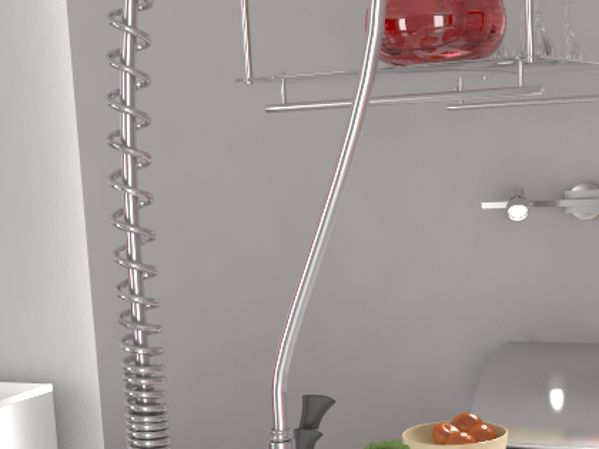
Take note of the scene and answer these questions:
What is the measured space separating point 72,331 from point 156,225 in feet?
1.94

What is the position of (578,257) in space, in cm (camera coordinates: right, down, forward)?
(62, 7, 279)

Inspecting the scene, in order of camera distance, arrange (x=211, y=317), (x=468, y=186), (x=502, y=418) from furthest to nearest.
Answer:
(x=211, y=317)
(x=468, y=186)
(x=502, y=418)

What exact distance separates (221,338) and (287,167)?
18.8 inches

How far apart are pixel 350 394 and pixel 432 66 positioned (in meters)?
1.47

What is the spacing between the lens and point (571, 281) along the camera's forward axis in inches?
110

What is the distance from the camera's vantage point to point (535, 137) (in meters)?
2.81

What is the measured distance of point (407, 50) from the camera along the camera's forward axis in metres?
1.85

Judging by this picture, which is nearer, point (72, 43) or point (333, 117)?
point (333, 117)

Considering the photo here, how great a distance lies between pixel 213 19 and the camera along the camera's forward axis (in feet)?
10.3

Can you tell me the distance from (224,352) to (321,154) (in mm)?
577

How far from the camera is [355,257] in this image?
303 centimetres

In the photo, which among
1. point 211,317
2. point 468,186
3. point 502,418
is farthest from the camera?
point 211,317

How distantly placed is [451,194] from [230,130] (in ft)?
1.96

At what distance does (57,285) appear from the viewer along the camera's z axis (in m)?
3.70

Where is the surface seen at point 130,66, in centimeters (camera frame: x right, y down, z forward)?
(-13, -12, 96)

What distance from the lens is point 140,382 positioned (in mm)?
965

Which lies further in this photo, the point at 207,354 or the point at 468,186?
the point at 207,354

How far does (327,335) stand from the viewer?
10.1 ft

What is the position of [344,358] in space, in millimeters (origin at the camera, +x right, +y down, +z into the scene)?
(110, 327, 3071)

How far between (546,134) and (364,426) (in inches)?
32.8

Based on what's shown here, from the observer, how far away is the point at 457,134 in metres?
2.89
